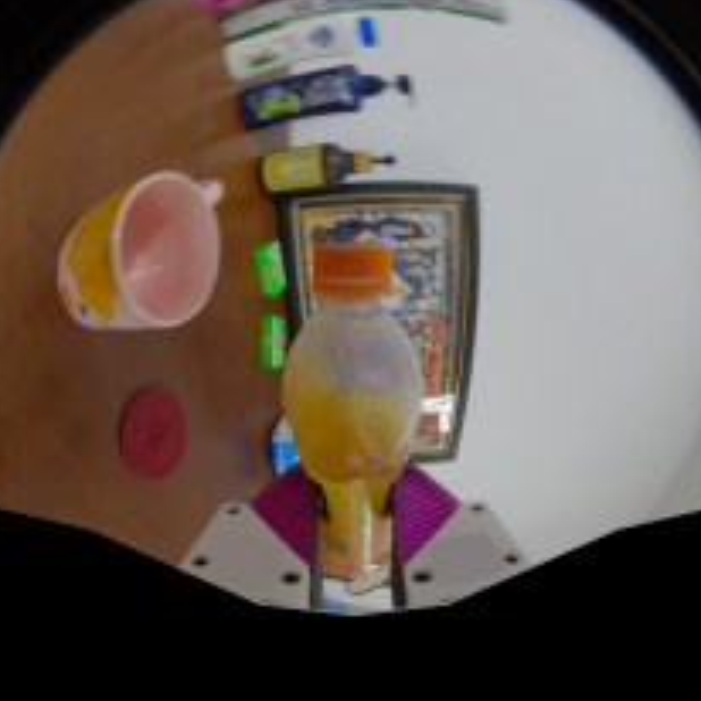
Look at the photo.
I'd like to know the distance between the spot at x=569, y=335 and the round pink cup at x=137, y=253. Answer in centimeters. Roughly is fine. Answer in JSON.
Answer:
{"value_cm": 80}
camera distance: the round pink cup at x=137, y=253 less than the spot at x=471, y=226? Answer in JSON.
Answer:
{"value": true}
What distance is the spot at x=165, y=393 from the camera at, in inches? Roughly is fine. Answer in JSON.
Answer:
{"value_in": 10}
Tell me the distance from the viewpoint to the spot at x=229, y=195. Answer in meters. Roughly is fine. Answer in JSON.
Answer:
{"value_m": 0.33}
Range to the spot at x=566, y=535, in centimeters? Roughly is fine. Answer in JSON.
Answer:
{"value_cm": 89}
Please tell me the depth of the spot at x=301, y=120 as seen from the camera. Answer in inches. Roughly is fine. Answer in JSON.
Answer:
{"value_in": 19}
